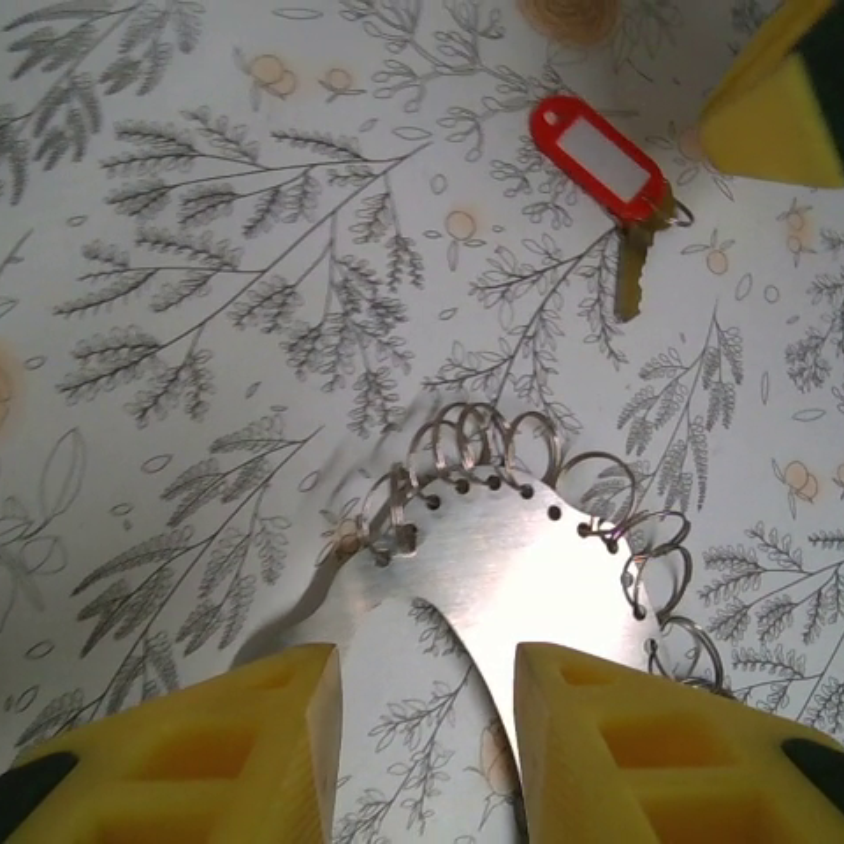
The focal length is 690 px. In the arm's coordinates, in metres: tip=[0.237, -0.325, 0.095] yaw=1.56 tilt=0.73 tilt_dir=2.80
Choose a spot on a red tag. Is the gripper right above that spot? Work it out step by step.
Red tag: pixel (611, 167)
Where the gripper would land: (335, 636)
Error right in the picture ≈ 0.085 m
Error up in the picture ≈ 0.139 m
Picture right, in the arm's axes = (cos(yaw), sin(yaw)) = (cos(1.56), sin(1.56)) = (0.011, 1.000)
Picture up, in the arm's axes = (-sin(yaw), cos(yaw)) = (-1.000, 0.011)
Move = error right · picture right + error up · picture up = 0.085 · (0.011, 1.000) + 0.139 · (-1.000, 0.011) = (-0.138, 0.087) m
Target = tip + move = (0.237, -0.325) + (-0.138, 0.087) = (0.099, -0.238) m
Distance to move = √((-0.138)² + 0.087²) = 0.163 m
Lined up (within 0.02 m)? 0.163 ≥ 0.02, so no
